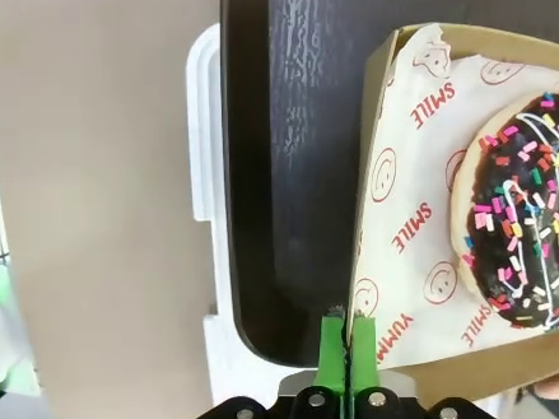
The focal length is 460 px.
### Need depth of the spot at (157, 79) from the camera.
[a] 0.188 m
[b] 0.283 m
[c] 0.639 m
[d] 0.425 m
d

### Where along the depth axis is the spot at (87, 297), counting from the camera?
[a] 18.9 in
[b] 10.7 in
a

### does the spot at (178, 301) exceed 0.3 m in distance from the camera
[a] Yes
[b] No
a

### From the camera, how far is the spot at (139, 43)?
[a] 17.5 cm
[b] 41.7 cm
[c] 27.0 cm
b

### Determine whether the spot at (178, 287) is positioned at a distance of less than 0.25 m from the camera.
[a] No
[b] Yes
a

